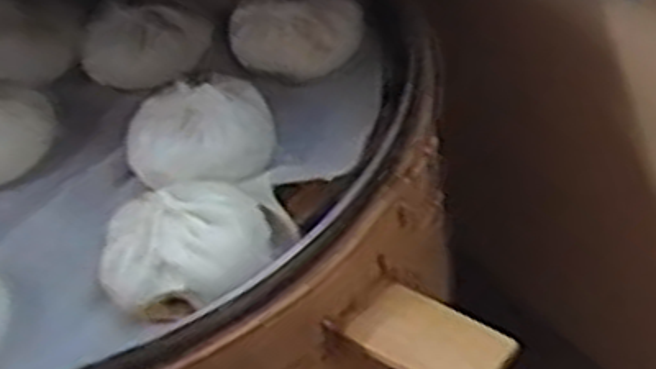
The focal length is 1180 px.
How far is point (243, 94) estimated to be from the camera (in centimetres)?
72.0

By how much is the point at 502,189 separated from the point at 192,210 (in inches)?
11.10

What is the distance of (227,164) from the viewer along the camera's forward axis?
0.69m

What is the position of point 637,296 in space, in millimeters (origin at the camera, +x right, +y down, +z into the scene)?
(225, 81, 847)

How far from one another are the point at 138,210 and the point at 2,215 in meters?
0.10

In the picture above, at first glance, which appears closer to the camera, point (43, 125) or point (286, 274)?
point (286, 274)

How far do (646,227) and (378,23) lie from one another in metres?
0.24

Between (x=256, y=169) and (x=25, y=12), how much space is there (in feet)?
0.73

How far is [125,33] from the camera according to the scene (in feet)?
2.62

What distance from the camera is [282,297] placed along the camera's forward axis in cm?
59.5

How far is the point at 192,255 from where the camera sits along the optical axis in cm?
63.0

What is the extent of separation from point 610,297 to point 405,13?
0.876ft

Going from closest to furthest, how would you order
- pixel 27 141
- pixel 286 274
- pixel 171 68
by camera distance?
pixel 286 274 → pixel 27 141 → pixel 171 68

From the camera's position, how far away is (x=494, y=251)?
2.894ft

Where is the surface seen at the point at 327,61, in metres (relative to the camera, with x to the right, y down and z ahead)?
(0.000, -0.081, 0.775)

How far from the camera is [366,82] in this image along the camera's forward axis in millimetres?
777

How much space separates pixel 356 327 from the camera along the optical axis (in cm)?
63.3

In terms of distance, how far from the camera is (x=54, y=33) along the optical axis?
2.579 ft

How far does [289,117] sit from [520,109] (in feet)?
0.53

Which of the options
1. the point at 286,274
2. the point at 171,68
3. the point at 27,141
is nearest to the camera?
the point at 286,274

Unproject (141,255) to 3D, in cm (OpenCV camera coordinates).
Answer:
(-9.8, 3.7, 63.2)

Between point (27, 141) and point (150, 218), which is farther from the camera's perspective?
point (27, 141)
